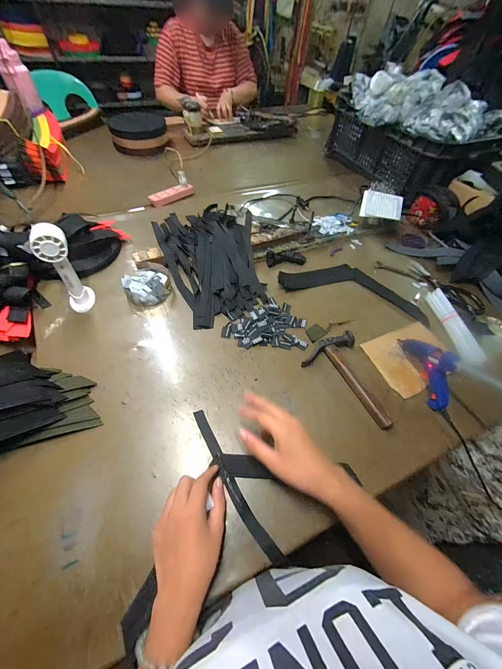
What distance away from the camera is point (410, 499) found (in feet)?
2.461

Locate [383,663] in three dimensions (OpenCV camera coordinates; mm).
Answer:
(92, 230, 182)

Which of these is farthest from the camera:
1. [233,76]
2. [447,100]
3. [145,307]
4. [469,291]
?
[233,76]

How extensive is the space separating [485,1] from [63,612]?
1869 millimetres

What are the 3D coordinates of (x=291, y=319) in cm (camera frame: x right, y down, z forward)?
(8.8, -3.3, 56.8)

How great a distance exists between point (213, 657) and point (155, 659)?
0.082m

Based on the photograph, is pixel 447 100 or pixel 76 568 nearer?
pixel 76 568

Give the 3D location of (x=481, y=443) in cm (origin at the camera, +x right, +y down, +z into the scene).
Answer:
(47.3, 22.5, 53.6)

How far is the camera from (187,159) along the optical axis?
3.484ft

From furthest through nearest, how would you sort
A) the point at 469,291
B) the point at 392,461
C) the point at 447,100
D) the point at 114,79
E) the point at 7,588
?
the point at 114,79 → the point at 447,100 → the point at 469,291 → the point at 392,461 → the point at 7,588

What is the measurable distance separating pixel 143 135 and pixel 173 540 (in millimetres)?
1355

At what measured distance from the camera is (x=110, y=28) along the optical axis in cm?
176.6

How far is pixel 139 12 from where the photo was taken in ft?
5.697

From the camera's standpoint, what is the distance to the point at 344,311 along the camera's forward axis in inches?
23.64

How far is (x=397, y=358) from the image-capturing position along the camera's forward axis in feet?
1.731

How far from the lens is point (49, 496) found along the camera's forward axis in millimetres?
359

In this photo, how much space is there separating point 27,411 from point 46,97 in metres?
1.884

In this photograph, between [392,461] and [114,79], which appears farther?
[114,79]

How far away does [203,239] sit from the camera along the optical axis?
23.58 inches

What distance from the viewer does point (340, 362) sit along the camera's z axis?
0.497 meters

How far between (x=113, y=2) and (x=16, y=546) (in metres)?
2.808

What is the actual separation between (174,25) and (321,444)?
182.6cm

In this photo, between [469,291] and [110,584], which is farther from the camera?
[469,291]
